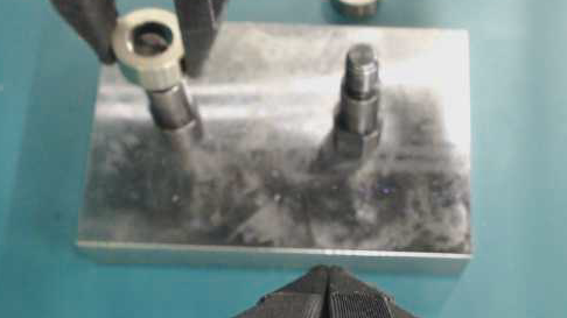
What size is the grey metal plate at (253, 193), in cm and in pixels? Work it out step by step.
Actual size ≈ 14.7 cm
Opposite edges: (93, 140), (469, 150)
Size in the image = √((469 - 93)² + (150 - 140)²) = 376 px
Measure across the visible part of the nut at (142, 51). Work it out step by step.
Actual size ≈ 2.1 cm
Opposite edges: (117, 57), (182, 43)
Size in the image = √((182 - 117)² + (57 - 43)²) = 66 px
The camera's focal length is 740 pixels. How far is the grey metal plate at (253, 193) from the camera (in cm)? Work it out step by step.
Distance from the camera = focal length · actual size / size in the image = 740 · 14.7 / 376 = 28.9 cm
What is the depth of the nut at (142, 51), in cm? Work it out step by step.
Distance from the camera = focal length · actual size / size in the image = 740 · 2.1 / 66 = 23.5 cm
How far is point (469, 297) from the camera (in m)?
0.293
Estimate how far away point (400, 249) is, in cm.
27.7
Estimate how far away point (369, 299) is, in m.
0.129
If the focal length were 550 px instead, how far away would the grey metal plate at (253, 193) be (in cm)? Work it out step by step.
Distance from the camera = focal length · actual size / size in the image = 550 · 14.7 / 376 = 21.5 cm
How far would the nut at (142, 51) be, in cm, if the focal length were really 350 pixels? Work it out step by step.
Distance from the camera = focal length · actual size / size in the image = 350 · 2.1 / 66 = 11.1 cm
